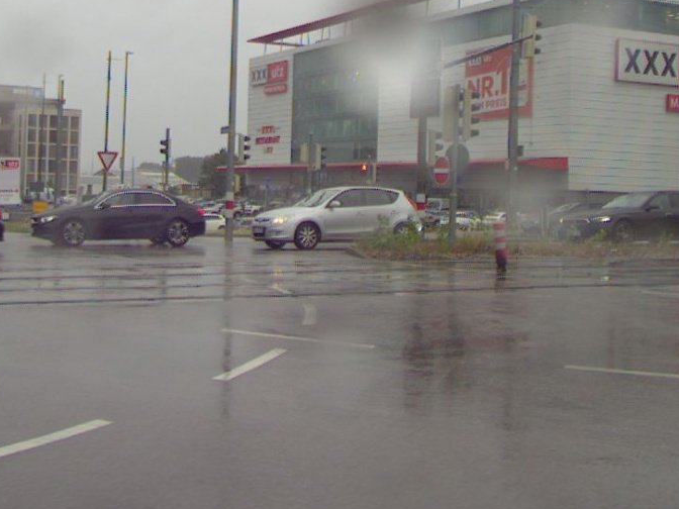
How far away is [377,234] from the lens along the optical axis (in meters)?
21.3

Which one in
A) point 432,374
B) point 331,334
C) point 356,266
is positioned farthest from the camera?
point 432,374

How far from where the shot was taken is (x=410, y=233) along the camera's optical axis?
2269cm

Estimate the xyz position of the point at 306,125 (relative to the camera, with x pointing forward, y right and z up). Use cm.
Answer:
(3412, -117, 424)

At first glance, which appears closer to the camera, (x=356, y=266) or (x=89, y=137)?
(x=356, y=266)

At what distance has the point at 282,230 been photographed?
2360cm

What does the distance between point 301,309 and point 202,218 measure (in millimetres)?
15349

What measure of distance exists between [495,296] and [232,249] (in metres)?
13.8

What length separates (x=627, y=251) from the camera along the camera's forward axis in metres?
21.4

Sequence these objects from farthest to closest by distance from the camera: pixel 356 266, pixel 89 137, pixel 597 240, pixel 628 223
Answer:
pixel 89 137, pixel 628 223, pixel 597 240, pixel 356 266

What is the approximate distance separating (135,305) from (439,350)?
42.1 ft

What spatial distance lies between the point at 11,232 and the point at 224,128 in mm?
11014

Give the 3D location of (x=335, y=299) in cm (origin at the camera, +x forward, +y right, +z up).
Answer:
(1146, -7, -48)

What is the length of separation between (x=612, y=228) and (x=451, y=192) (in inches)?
217

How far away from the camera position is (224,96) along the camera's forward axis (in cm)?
2984

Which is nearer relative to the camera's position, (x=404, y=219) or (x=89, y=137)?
(x=404, y=219)

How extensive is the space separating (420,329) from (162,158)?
43.8ft

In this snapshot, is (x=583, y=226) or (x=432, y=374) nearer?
(x=432, y=374)

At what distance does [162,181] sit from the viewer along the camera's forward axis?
32.2 m

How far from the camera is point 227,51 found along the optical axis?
29.7m

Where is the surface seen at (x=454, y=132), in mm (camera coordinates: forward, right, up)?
(22251, 2428, 2578)

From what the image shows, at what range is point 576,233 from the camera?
1003 inches

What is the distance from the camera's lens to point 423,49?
32.5m
